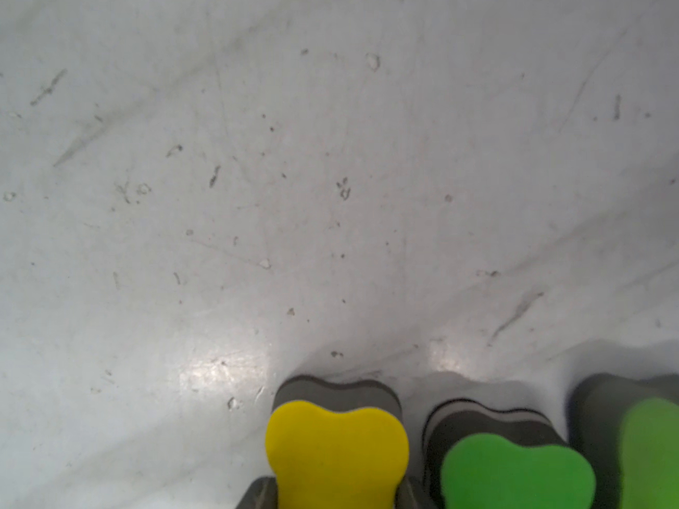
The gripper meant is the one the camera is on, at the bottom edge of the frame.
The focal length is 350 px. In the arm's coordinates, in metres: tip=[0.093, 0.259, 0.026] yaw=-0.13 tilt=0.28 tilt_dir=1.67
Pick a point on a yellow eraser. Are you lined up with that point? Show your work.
Yellow eraser: pixel (335, 455)
Where the gripper would land: (337, 497)
Offset right in the image: about 0.000 m
Offset up in the image: about 0.016 m
Image right, in the arm's axes = (cos(yaw), sin(yaw)) = (cos(-0.13), sin(-0.13)) = (0.992, -0.130)
Image up, in the arm's axes = (-sin(yaw), cos(yaw)) = (0.130, 0.992)
Move = offset right * image right + offset up * image up = 0.000 * (0.992, -0.130) + 0.016 * (0.130, 0.992) = (0.002, 0.016) m
New position = tip + move = (0.093, 0.259) + (0.002, 0.016) = (0.095, 0.275) m
Length of the move = sqrt(0.002^2 + 0.016^2) = 0.016 m
Lined up (within 0.02 m)? 0.016 < 0.02, so yes
